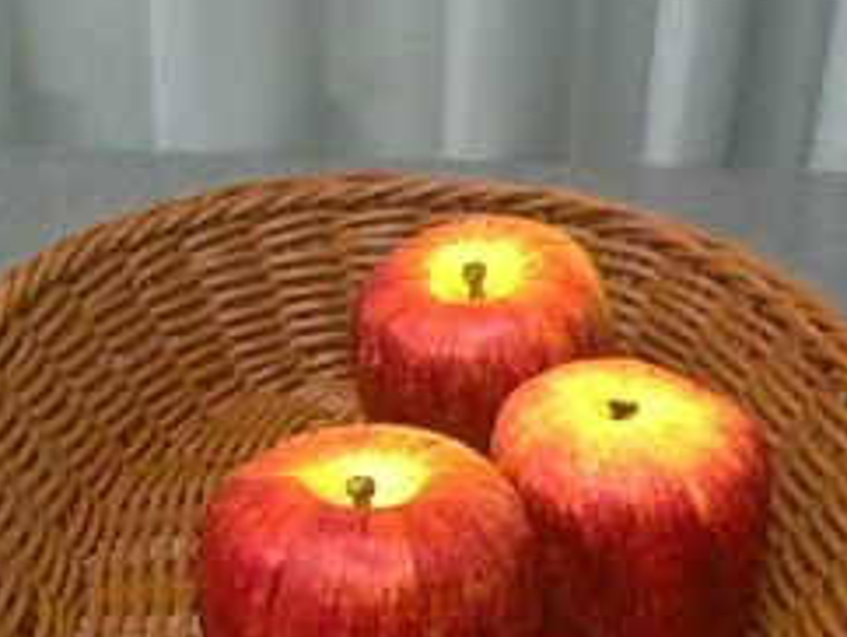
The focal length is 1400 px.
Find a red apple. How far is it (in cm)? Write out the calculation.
Position in the image: (635, 470)
Endpoints: (504, 470), (763, 557)
Apparent size = √((763 − 504)² + (557 − 470)²) = 273 px
True size ≈ 6.1 cm
Distance from the camera = focal length × true size ÷ apparent size = 1400 × 6.1 ÷ 273 = 31.3 cm
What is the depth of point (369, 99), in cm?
70.5
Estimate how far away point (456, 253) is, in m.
0.367
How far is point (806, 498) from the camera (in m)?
0.340
